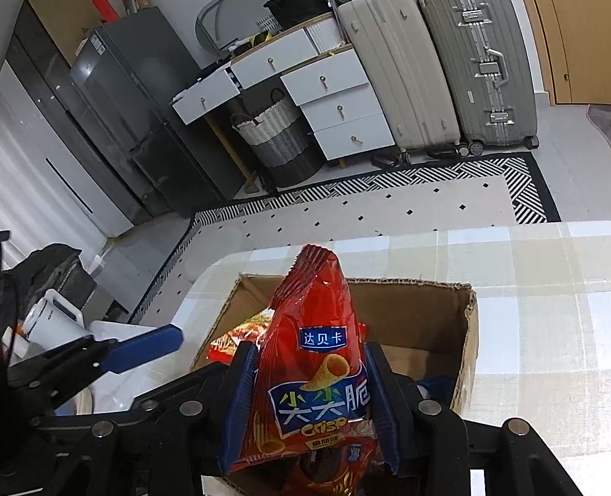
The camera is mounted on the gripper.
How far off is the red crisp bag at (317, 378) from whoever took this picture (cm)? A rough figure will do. ~10cm.
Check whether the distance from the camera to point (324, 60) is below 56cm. No.
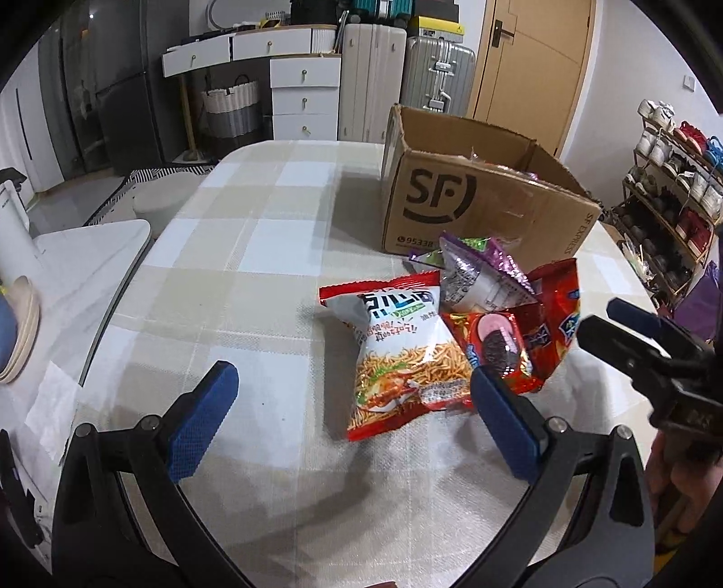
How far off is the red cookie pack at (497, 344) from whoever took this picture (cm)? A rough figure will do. ~20cm.
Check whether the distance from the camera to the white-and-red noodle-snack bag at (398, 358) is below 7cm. No.
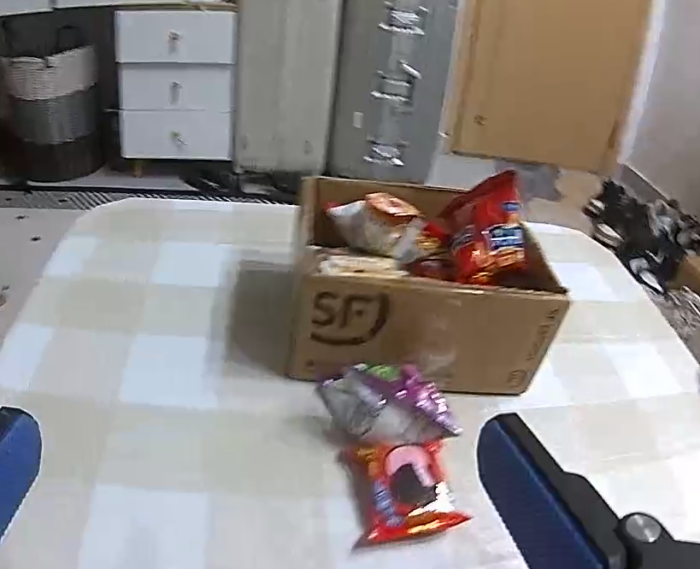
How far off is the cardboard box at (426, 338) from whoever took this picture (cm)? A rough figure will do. ~45cm.
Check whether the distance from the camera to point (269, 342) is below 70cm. Yes.
